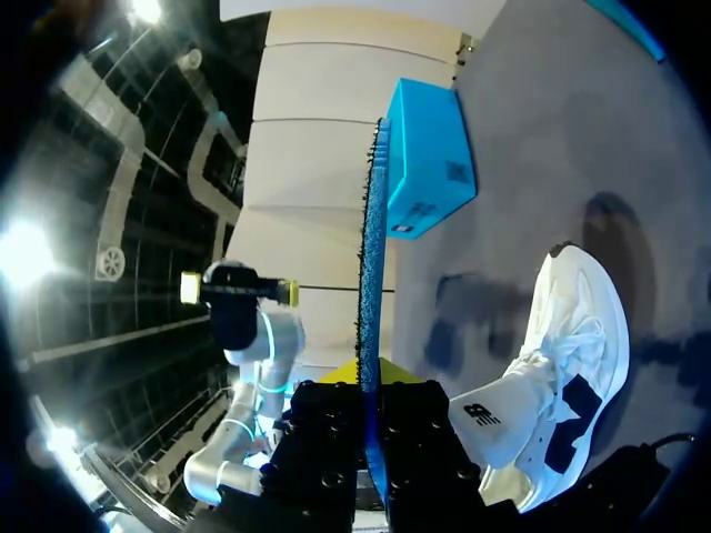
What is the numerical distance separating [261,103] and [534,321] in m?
2.295

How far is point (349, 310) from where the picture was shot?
1.690 metres

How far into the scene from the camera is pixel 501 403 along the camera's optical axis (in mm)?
115

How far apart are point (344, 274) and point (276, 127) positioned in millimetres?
1423

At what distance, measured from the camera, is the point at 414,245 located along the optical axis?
2.378 ft

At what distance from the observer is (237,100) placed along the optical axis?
3.686 meters

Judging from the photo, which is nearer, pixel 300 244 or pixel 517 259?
pixel 517 259

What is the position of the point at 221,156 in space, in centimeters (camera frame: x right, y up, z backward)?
(-376.6, 296.2, -447.2)

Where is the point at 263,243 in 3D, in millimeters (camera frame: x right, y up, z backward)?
(-830, 230, -1672)

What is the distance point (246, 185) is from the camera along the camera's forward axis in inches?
68.23

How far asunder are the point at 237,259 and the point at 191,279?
1.663 metres

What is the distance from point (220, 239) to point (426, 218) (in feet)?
20.261

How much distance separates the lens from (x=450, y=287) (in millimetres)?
480

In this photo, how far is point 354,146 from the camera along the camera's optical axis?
176.2 centimetres

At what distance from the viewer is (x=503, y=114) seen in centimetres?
27.1

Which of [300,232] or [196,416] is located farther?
[196,416]

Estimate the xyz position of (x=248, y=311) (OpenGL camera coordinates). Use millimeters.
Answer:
(-159, -50, -272)

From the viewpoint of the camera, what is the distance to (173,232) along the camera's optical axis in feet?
11.742

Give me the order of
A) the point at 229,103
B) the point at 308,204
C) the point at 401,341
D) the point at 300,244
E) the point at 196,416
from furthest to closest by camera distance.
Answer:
the point at 196,416 → the point at 229,103 → the point at 308,204 → the point at 300,244 → the point at 401,341

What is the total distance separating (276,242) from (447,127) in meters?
1.576

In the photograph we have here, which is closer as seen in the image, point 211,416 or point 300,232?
point 300,232

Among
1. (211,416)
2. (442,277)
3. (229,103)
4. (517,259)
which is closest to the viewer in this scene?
(517,259)

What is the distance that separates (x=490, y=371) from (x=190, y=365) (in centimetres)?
641.9
